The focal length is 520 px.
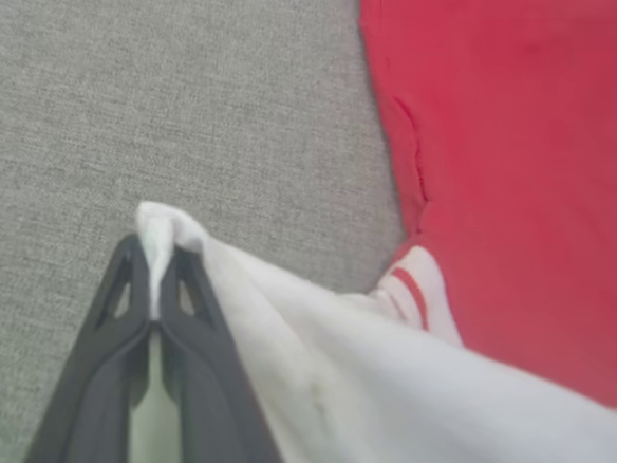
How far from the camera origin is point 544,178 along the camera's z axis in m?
0.20

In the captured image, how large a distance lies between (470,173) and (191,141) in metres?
0.10

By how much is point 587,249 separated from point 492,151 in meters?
0.04

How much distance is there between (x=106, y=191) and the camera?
5.36 inches

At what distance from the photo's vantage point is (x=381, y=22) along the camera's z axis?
0.23 m

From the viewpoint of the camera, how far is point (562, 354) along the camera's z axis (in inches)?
6.33

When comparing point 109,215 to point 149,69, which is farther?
point 149,69

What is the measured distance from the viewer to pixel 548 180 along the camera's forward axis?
0.20 m

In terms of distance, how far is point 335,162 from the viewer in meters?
0.17

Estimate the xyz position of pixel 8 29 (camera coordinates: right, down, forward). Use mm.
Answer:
(-103, -72, 159)

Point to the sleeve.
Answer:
(397,397)

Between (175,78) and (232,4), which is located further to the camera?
(232,4)

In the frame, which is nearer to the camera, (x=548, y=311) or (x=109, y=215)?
(x=109, y=215)

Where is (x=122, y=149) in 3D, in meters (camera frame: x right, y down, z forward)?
(-0.055, -0.025, 0.146)

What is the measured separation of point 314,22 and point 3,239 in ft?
0.52

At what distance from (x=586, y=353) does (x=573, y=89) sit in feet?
0.41

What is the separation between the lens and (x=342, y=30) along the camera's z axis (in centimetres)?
22.3

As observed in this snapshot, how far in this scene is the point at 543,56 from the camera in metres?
0.25
